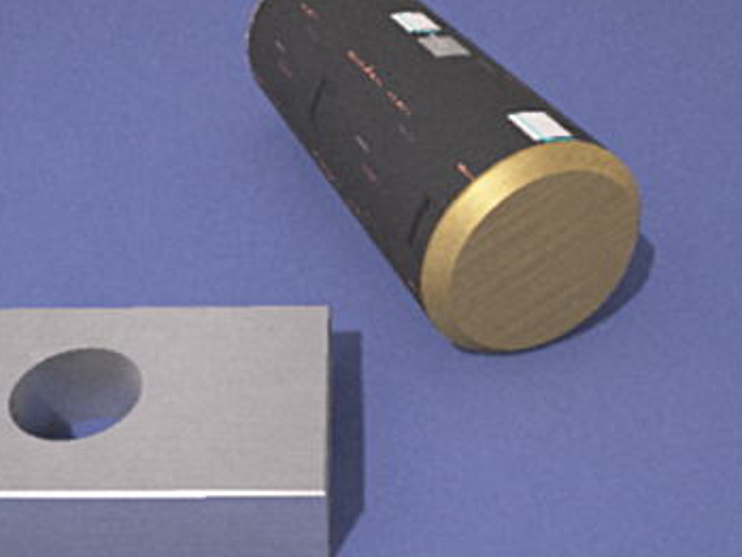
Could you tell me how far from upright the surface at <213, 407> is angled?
90°
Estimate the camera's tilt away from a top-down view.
53°
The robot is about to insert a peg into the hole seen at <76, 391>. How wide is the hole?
25 mm
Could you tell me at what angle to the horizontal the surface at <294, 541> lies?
90°
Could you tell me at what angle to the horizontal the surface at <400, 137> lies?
46°
